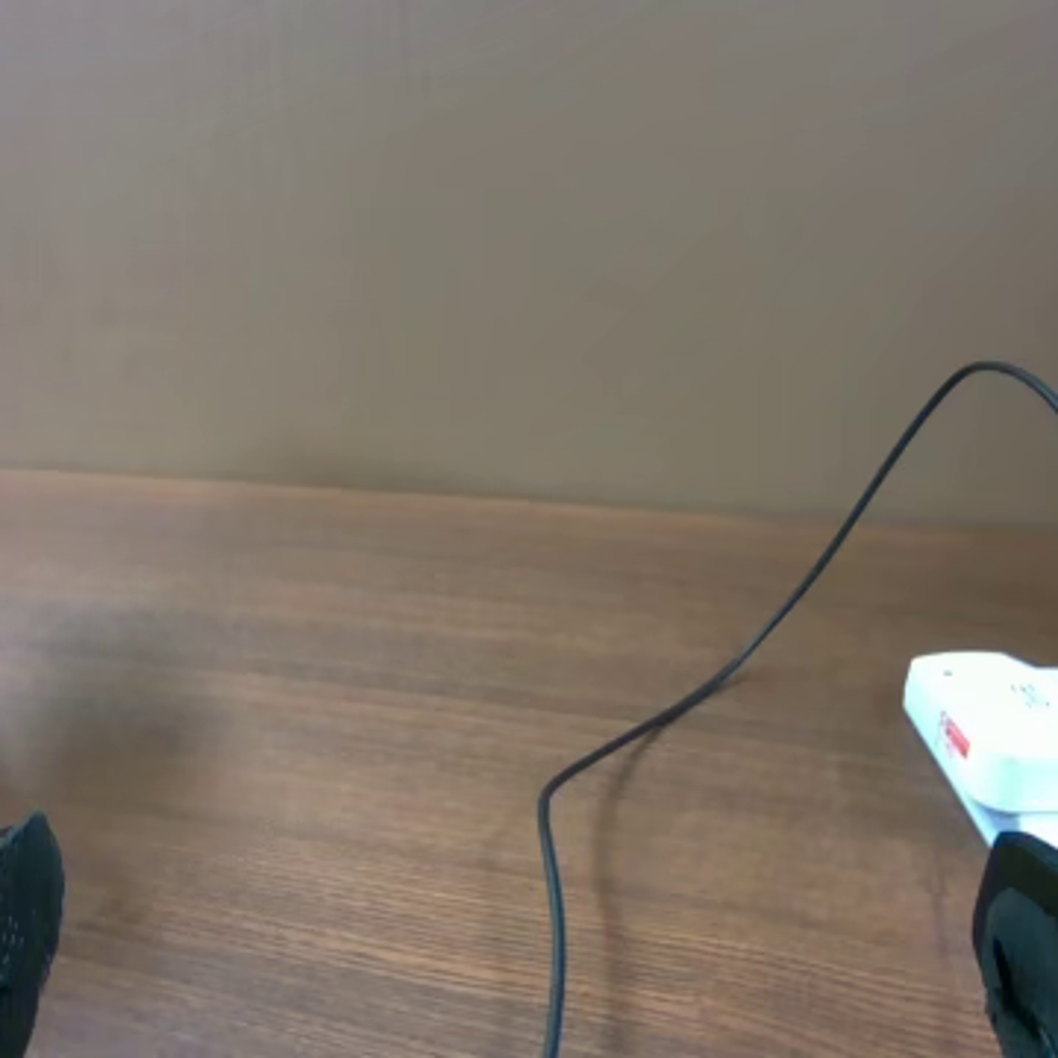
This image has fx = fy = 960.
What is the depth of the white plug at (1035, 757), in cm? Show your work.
Actual size ≈ 5.0 cm
Edge pixels: (1035, 668), (1035, 809)
Size in pixels = 809 − 668 = 141 px
Depth = focal length × actual size / size in pixels = 960 × 5.0 / 141 = 34.0 cm
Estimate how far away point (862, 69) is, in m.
0.50
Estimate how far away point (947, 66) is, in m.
0.49
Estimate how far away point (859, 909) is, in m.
0.32
